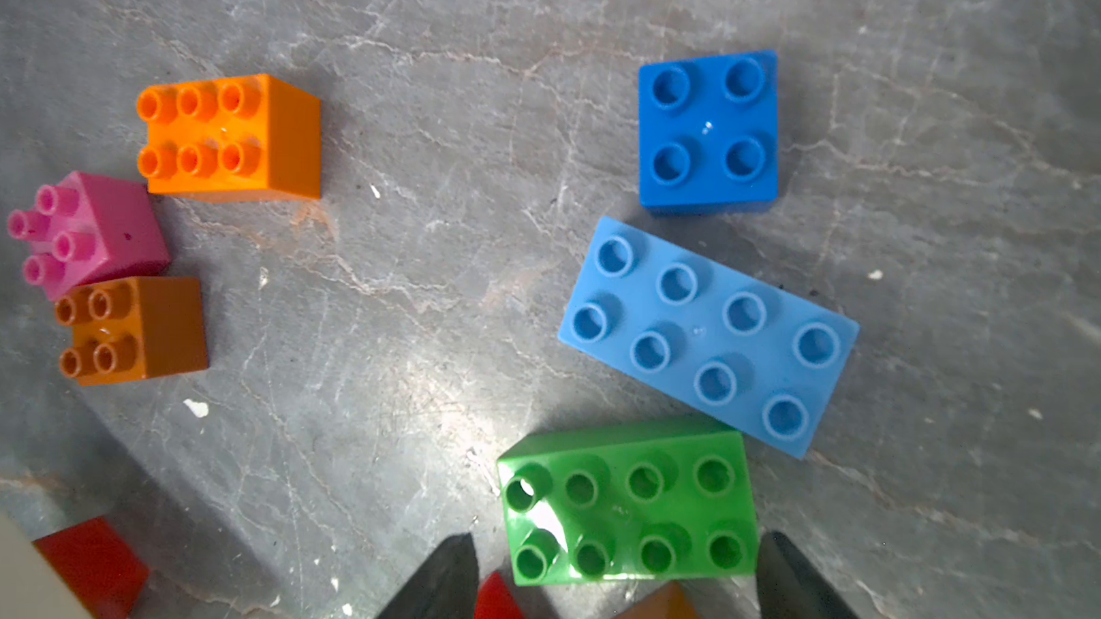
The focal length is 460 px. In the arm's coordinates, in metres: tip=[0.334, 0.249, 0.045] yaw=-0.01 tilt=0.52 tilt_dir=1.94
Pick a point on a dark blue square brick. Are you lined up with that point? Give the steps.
Dark blue square brick: at (708, 129)
Going straight down, the gripper lands at: (630, 522)
Error right in the image ≈ 0.017 m
Error up in the image ≈ 0.087 m
Image right, in the arm's axes = (cos(yaw), sin(yaw)) = (cos(-0.01), sin(-0.01)) = (1.000, -0.010)
Image up, in the arm's axes = (-sin(yaw), cos(yaw)) = (0.010, 1.000)
Move = error right × image right + error up × image up = 0.017 × (1.000, -0.010) + 0.087 × (0.010, 1.000) = (0.018, 0.087) m
New position = tip + move = (0.334, 0.249) + (0.018, 0.087) = (0.352, 0.336) m
Length of the move = √(0.018² + 0.087²) = 0.089 m
Lined up (within 0.02 m)? 0.089 ≥ 0.02, so no
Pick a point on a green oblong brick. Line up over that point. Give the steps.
Green oblong brick: at (631, 505)
Going straight down, the gripper lands at: (630, 522)
Error right in the image ≈ 0.000 m
Error up in the image ≈ 0.003 m
Image right, in the arm's axes = (cos(yaw), sin(yaw)) = (cos(-0.01), sin(-0.01)) = (1.000, -0.010)
Image up, in the arm's axes = (-sin(yaw), cos(yaw)) = (0.010, 1.000)
Move = error right × image right + error up × image up = 0.000 × (1.000, -0.010) + 0.003 × (0.010, 1.000) = (0.000, 0.003) m
New position = tip + move = (0.334, 0.249) + (0.000, 0.003) = (0.334, 0.252) m
Length of the move = √(0.000² + 0.003²) = 0.003 m
Lined up before moving (within 0.02 m)? 0.003 < 0.02, so yes
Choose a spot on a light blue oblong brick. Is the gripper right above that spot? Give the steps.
Light blue oblong brick: at (708, 336)
Going straight down, the gripper lands at: (630, 522)
Error right in the image ≈ 0.018 m
Error up in the image ≈ 0.042 m
Image right, in the arm's axes = (cos(yaw), sin(yaw)) = (cos(-0.01), sin(-0.01)) = (1.000, -0.010)
Image up, in the arm's axes = (-sin(yaw), cos(yaw)) = (0.010, 1.000)
Move = error right × image right + error up × image up = 0.018 × (1.000, -0.010) + 0.042 × (0.010, 1.000) = (0.018, 0.042) m
New position = tip + move = (0.334, 0.249) + (0.018, 0.042) = (0.352, 0.291) m
Length of the move = √(0.018² + 0.042²) = 0.046 m
Lined up (within 0.02 m)? 0.046 ≥ 0.02, so no
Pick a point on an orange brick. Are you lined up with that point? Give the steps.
Orange brick: at (231, 137)
Going straight down, the gripper lands at: (630, 522)
Error right in the image ≈ -0.124 m
Error up in the image ≈ 0.095 m
Image right, in the arm's axes = (cos(yaw), sin(yaw)) = (cos(-0.01), sin(-0.01)) = (1.000, -0.010)
Image up, in the arm's axes = (-sin(yaw), cos(yaw)) = (0.010, 1.000)
Move = error right × image right + error up × image up = -0.124 × (1.000, -0.010) + 0.095 × (0.010, 1.000) = (-0.123, 0.096) m
New position = tip + move = (0.334, 0.249) + (-0.123, 0.096) = (0.211, 0.345) m
Length of the move = √((-0.123)² + 0.096²) = 0.156 m
Lined up (within 0.02 m)? 0.156 ≥ 0.02, so no
